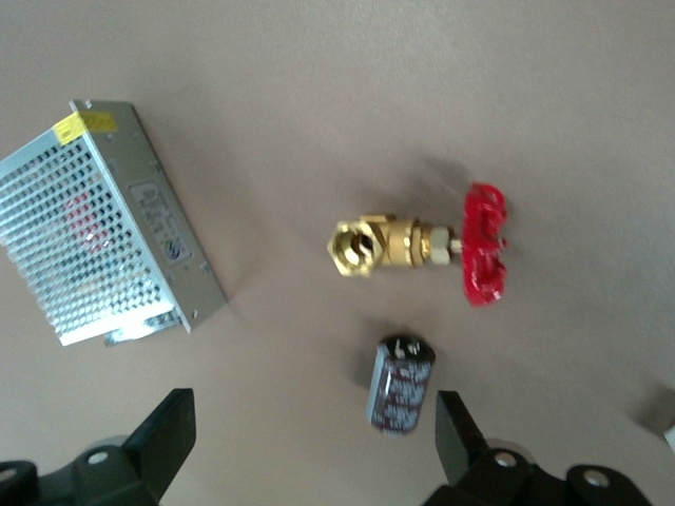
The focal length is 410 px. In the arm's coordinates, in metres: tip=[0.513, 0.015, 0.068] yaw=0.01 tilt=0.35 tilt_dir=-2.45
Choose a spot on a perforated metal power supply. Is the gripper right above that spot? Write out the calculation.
Perforated metal power supply: at (104, 222)
Where the gripper would land: (359, 325)
Offset right in the picture ≈ -0.130 m
Offset up in the picture ≈ 0.063 m
Picture right, in the arm's axes = (cos(yaw), sin(yaw)) = (cos(0.01), sin(0.01)) = (1.000, 0.010)
Picture up, in the arm's axes = (-sin(yaw), cos(yaw)) = (-0.010, 1.000)
Move = offset right × picture right + offset up × picture up = -0.130 × (1.000, 0.010) + 0.063 × (-0.010, 1.000) = (-0.131, 0.062) m
Target = tip + move = (0.513, 0.015) + (-0.131, 0.062) = (0.382, 0.077) m
Length of the move = √((-0.131)² + 0.062²) = 0.145 m
Lined up (within 0.02 m)? 0.145 ≥ 0.02, so no
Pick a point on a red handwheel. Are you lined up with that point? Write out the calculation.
Red handwheel: at (484, 245)
Where the gripper would land: (359, 325)
Offset right in the picture ≈ 0.062 m
Offset up in the picture ≈ 0.064 m
Picture right, in the arm's axes = (cos(yaw), sin(yaw)) = (cos(0.01), sin(0.01)) = (1.000, 0.010)
Picture up, in the arm's axes = (-sin(yaw), cos(yaw)) = (-0.010, 1.000)
Move = offset right × picture right + offset up × picture up = 0.062 × (1.000, 0.010) + 0.064 × (-0.010, 1.000) = (0.061, 0.065) m
Target = tip + move = (0.513, 0.015) + (0.061, 0.065) = (0.574, 0.080) m
Length of the move = √(0.061² + 0.065²) = 0.089 m
Lined up (within 0.02 m)? 0.089 ≥ 0.02, so no
